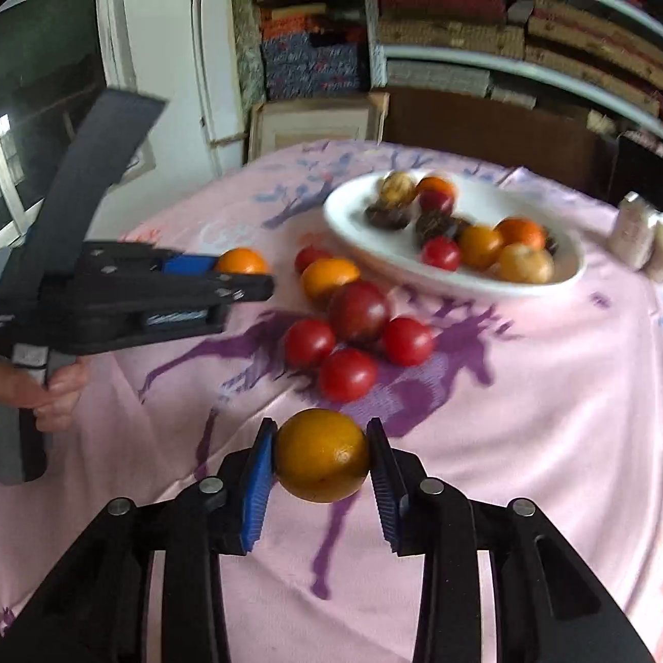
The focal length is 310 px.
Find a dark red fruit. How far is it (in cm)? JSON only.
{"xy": [347, 376], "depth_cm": 15.8}
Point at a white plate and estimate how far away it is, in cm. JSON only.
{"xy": [478, 199], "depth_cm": 31.6}
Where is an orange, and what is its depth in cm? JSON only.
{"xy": [322, 450], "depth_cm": 10.1}
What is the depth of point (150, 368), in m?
0.199
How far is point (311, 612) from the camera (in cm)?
9.8
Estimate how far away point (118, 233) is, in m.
0.984
